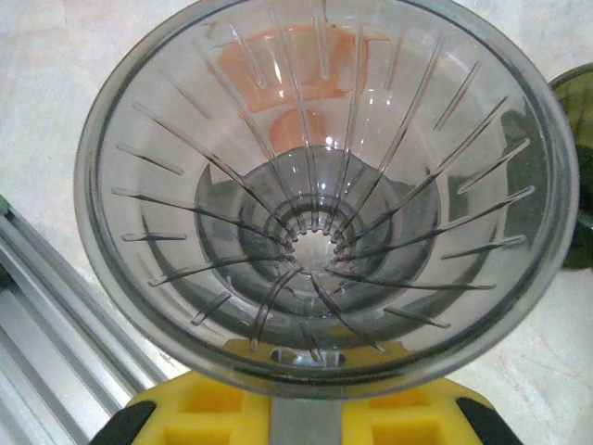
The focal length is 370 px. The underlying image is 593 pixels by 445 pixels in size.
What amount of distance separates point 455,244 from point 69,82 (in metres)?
0.426

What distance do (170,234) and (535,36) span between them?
1.172 feet

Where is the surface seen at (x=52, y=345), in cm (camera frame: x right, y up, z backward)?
(-18.8, -9.5, -28.3)

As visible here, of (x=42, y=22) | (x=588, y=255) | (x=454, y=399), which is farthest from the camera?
(x=42, y=22)

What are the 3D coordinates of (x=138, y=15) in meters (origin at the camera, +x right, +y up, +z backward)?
(-0.169, 0.229, -0.396)

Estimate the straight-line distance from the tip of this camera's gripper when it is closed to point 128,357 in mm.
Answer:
227

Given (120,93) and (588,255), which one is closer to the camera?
(120,93)

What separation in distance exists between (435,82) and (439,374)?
7.4cm

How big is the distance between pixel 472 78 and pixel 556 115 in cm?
2.2

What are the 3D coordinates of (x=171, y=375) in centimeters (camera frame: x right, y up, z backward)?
(-8.7, -10.9, -26.2)

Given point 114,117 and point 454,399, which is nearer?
point 454,399

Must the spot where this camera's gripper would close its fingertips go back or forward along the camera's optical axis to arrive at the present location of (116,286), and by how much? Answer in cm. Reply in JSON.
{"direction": "back", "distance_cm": 2.5}

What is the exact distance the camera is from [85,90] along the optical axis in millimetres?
370

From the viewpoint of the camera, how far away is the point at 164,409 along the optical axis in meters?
0.061

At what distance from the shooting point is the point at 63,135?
35.4 centimetres

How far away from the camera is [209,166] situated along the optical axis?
0.112 metres

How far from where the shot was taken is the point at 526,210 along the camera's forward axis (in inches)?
3.10

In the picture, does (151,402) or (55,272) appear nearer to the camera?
(151,402)

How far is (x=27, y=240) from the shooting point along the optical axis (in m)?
0.320

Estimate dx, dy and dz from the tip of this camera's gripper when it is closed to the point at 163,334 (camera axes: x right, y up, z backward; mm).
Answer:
(-24, 16, 30)

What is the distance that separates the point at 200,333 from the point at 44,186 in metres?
0.349

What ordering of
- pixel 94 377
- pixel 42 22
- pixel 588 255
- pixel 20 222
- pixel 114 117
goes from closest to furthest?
pixel 114 117 < pixel 588 255 < pixel 94 377 < pixel 20 222 < pixel 42 22

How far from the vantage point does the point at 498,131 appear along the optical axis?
0.289 feet

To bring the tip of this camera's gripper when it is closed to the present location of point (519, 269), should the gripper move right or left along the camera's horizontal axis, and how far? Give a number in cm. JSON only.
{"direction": "right", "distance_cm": 4.4}

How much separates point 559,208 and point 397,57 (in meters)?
0.056

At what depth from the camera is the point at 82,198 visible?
0.076 meters

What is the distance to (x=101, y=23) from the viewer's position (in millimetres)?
401
